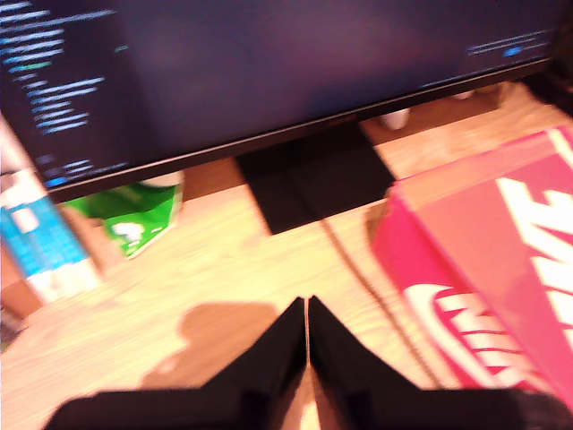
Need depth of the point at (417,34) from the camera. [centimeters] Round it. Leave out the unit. 37
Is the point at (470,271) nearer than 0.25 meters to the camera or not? no
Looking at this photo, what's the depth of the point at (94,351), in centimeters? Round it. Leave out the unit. 39
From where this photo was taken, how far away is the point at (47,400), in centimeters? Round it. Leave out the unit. 36
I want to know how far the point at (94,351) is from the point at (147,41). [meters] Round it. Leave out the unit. 0.28
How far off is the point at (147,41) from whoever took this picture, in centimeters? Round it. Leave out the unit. 29
